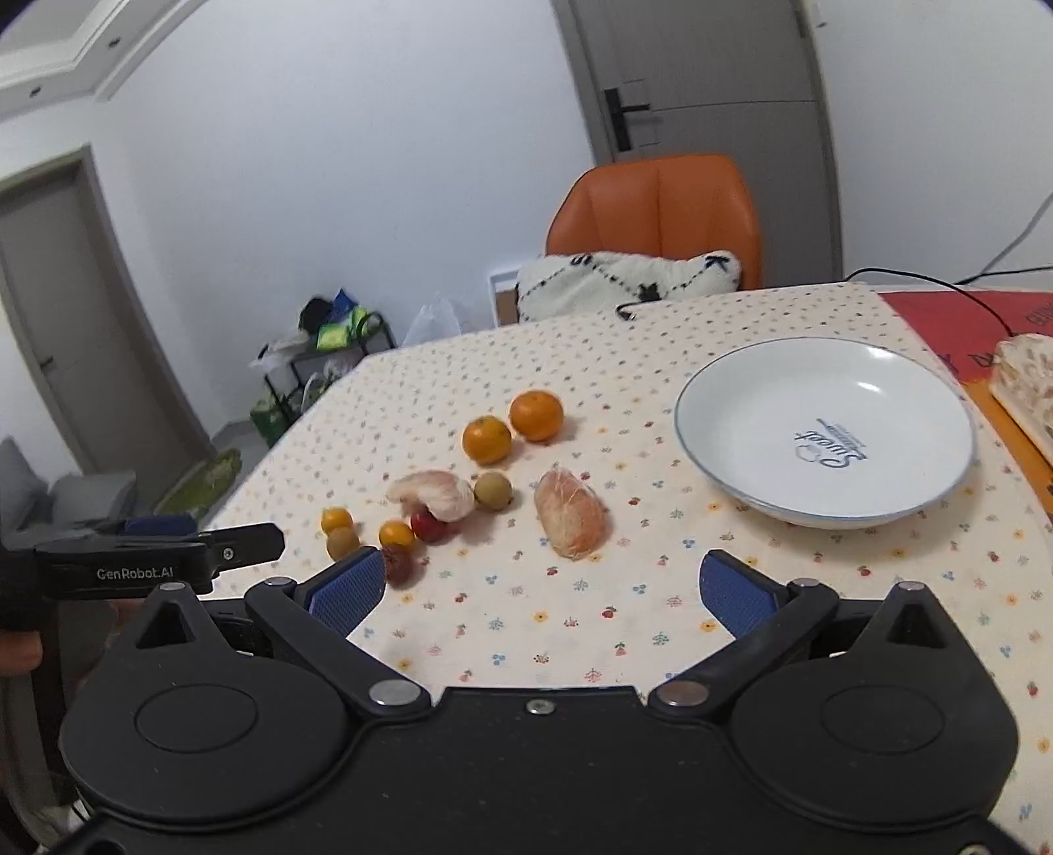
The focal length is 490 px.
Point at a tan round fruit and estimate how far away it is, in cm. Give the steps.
Location: (491, 488)
Edge pixels: (475, 482), (511, 500)
Size in pixels = √((511 - 475)² + (500 - 482)²) = 40 px
Physical size ≈ 2.8 cm
Distance = focal length × physical size / size in pixels = 490 × 2.8 / 40 = 34.3 cm
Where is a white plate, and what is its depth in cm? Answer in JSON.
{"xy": [821, 431], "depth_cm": 31.3}
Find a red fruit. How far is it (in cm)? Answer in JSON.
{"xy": [426, 527], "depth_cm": 32.2}
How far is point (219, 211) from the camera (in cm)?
183.0
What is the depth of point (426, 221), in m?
1.784
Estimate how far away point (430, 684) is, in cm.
23.3
